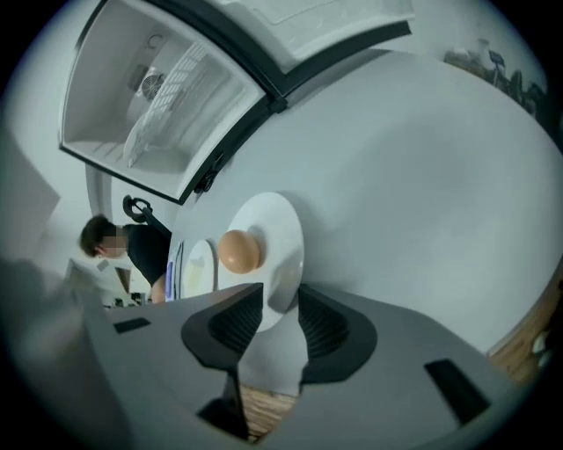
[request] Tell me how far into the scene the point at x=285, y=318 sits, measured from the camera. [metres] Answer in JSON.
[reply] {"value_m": 0.109}
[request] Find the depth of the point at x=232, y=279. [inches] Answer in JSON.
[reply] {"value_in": 6.2}
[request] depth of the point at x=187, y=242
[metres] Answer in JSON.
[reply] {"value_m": 0.350}
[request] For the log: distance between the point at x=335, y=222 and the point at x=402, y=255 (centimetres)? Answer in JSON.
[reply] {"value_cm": 5.9}
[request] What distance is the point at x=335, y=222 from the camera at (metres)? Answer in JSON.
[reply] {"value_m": 0.113}
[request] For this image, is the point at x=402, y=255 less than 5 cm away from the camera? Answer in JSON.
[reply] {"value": false}
